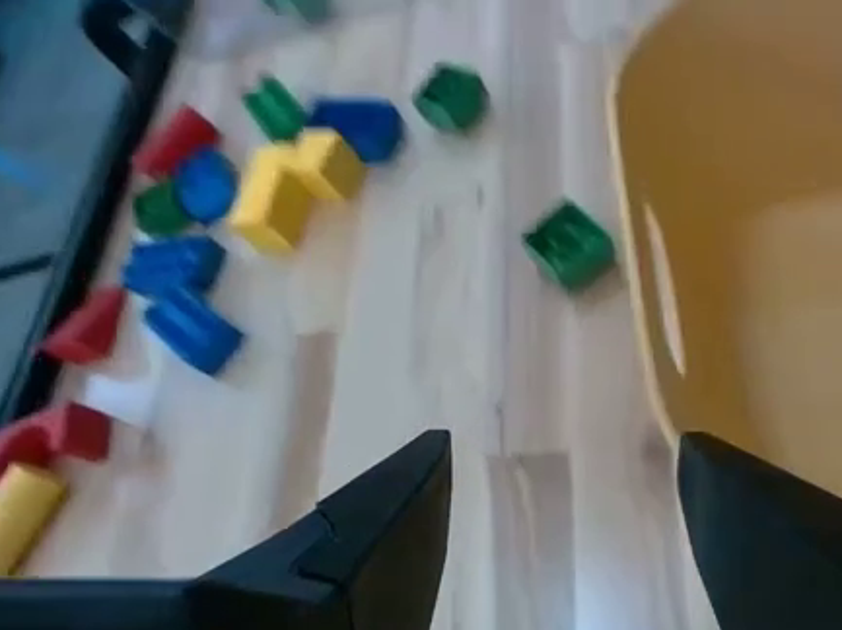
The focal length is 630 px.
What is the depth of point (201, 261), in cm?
39.9
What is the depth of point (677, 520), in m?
0.249
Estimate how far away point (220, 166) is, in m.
0.438
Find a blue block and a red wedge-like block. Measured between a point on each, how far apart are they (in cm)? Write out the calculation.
Blue block: at (364, 117), depth ≈ 39.3 cm
Red wedge-like block: at (80, 343), depth ≈ 39.9 cm
Offset across the image ≈ 23.2 cm
Depth offset = 39.9 − 39.3 = 0.6 cm
Distance = √(offset across the image² + depth offset²) = √(23.2² + 0.6²) = 23.2 cm
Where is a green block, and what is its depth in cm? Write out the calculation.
Location: (568, 244)
Edges: (545, 218), (596, 276)
Span in pixels = √((596 − 545)² + (276 − 218)²) = 77 px
Physical span ≈ 3.9 cm
Distance from the camera = focal length × physical span ÷ span in pixels = 630 × 3.9 ÷ 77 = 31.9 cm
